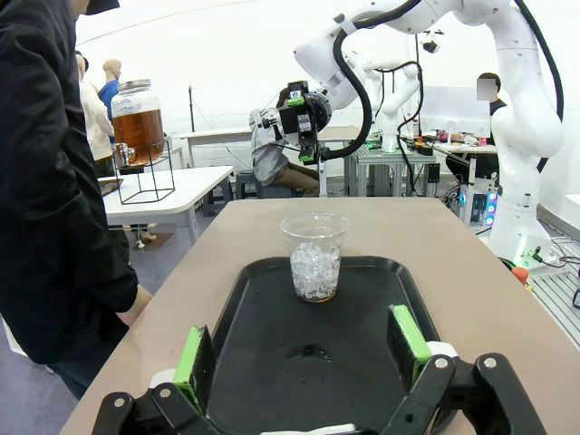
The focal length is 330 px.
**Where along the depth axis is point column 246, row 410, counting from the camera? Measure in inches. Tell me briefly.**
Roughly 11.1 inches.

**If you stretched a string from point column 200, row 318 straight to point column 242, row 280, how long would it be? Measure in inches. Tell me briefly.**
Approximately 3.8 inches.

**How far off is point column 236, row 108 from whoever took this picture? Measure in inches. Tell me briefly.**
Looks like 152.3 inches.

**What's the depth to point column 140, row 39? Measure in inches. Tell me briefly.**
Depth: 143.7 inches.

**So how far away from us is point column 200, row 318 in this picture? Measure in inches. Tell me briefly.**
16.8 inches or so.

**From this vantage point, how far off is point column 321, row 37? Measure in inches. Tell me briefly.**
That's 24.9 inches.

